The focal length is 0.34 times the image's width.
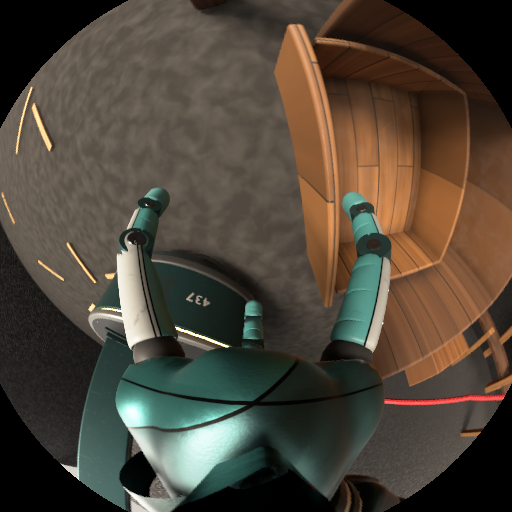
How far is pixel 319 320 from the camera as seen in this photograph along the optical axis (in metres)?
0.665

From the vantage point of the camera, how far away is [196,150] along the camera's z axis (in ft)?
0.928

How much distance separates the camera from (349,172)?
243 millimetres

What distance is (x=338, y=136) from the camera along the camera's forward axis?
0.206 metres

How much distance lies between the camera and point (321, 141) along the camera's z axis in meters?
0.113

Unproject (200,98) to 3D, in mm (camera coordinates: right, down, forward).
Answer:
(-104, -295, 214)

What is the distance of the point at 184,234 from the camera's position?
0.407 metres

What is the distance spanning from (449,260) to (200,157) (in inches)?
24.03

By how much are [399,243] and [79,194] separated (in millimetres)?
870

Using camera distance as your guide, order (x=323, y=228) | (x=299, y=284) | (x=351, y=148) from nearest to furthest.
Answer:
(x=323, y=228), (x=351, y=148), (x=299, y=284)

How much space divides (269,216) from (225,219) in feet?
0.328

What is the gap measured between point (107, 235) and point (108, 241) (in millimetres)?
25

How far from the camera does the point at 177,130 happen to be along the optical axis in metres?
0.252

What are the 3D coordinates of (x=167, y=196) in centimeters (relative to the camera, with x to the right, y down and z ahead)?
(-6.4, -4.3, 10.9)

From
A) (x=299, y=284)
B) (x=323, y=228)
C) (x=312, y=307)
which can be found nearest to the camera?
(x=323, y=228)

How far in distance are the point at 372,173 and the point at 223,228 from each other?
34.0cm

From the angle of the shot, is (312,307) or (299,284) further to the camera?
(312,307)

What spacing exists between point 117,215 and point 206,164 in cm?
30.1

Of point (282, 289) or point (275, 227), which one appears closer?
point (275, 227)

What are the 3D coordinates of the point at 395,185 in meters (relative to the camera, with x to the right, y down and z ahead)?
(0.279, -0.141, 0.244)

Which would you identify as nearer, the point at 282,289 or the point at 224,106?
the point at 224,106

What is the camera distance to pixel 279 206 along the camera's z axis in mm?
362

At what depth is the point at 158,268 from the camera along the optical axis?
333mm
